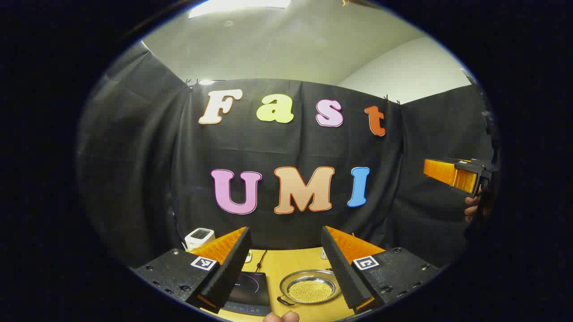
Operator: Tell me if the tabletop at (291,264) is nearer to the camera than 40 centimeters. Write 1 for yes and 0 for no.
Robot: 0
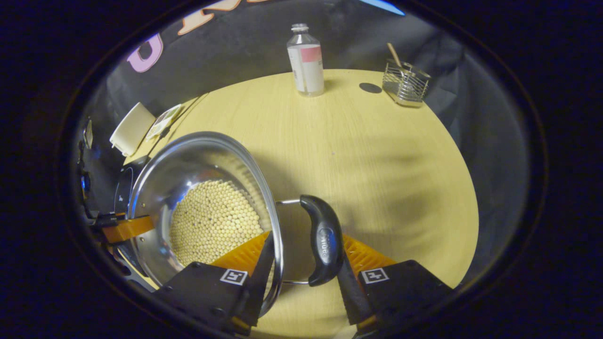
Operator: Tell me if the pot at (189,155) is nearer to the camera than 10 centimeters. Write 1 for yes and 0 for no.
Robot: 0
